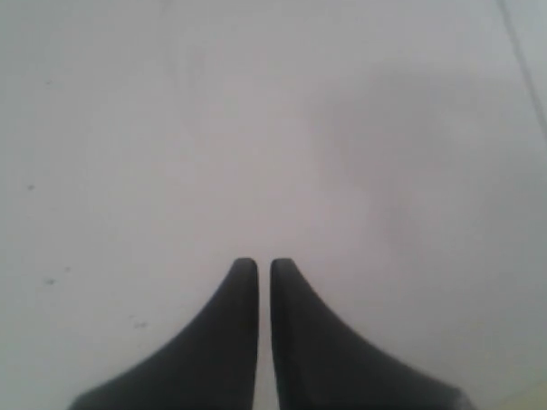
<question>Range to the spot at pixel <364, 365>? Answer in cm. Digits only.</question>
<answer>6.9</answer>
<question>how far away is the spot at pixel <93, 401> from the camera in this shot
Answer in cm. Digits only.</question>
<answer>5.3</answer>
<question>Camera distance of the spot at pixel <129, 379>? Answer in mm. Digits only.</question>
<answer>60</answer>
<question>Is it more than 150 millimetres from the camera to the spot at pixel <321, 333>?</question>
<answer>No.</answer>
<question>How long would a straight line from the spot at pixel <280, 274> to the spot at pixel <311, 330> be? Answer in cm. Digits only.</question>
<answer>2.5</answer>
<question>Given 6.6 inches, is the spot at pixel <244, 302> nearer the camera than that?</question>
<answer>Yes.</answer>
